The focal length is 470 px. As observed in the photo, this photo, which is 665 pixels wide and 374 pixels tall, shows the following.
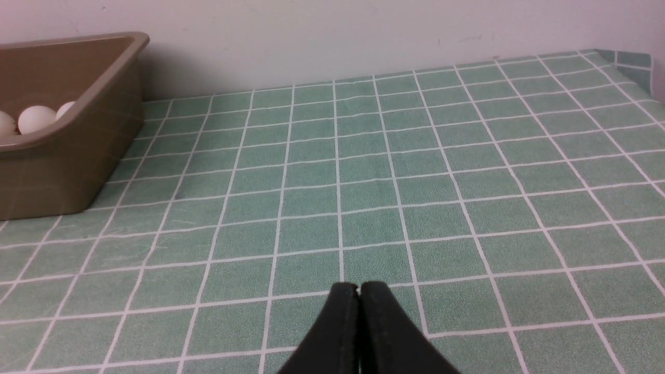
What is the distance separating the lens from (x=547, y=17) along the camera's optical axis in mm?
547

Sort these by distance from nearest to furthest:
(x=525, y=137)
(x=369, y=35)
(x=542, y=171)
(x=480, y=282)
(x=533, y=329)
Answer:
(x=533, y=329), (x=480, y=282), (x=542, y=171), (x=525, y=137), (x=369, y=35)

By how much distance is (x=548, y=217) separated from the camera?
34.8 centimetres

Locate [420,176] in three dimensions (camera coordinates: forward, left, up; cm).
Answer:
(40.2, -6.6, 1.6)

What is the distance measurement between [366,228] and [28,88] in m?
0.428

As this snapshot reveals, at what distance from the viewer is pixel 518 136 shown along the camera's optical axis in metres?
0.435

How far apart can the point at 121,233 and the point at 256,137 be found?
0.163 meters

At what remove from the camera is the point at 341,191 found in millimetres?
395

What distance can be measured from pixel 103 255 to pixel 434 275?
0.248 metres

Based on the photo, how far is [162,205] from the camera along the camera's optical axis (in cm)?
40.5

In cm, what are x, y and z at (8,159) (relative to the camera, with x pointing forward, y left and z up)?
(35.8, 25.4, 2.8)

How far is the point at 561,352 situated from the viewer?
0.260 m

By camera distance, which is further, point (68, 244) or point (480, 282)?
point (68, 244)

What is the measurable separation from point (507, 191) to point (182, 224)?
0.261m

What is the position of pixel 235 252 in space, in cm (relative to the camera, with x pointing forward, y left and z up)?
(34.8, 7.9, -4.2)

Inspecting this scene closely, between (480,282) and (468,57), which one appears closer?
(480,282)

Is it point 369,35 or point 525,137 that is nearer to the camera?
point 525,137

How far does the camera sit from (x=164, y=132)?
0.509 meters

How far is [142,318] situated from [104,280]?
5.5cm

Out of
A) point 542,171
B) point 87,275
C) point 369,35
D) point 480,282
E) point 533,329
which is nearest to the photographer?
point 533,329

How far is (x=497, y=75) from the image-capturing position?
0.540m

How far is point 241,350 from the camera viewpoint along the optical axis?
0.920ft

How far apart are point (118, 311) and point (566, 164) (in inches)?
14.17
